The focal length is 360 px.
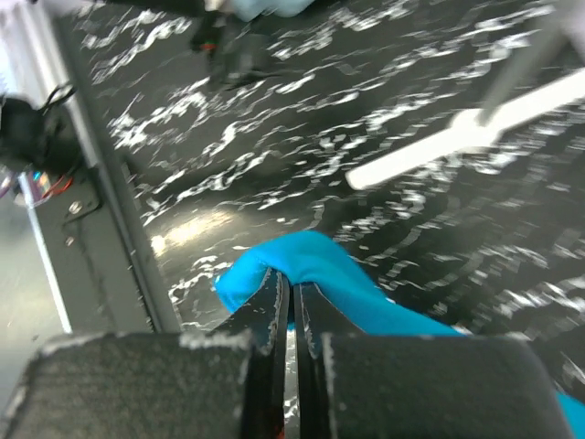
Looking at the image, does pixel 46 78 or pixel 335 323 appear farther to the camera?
pixel 46 78

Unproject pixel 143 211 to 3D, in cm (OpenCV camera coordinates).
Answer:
(-23.6, -1.8, 55.4)

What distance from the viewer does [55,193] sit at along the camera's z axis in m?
0.57

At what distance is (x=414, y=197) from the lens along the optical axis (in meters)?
0.51

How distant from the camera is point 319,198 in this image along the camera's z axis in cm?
52.7

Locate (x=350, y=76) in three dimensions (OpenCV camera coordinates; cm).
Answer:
(8.3, -22.5, 54.6)

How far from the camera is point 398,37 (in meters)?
0.55

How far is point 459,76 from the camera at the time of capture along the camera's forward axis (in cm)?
52.8

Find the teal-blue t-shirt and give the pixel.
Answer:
(311, 265)

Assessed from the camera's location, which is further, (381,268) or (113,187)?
(113,187)

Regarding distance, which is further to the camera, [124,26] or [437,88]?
[124,26]

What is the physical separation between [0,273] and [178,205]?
313 mm

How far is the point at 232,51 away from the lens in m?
0.24

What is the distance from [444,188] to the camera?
0.51 metres

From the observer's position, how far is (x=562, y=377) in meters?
0.46

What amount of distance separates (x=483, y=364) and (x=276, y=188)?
0.51 meters

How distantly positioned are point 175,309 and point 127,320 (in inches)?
2.97

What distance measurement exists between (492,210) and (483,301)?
0.413ft
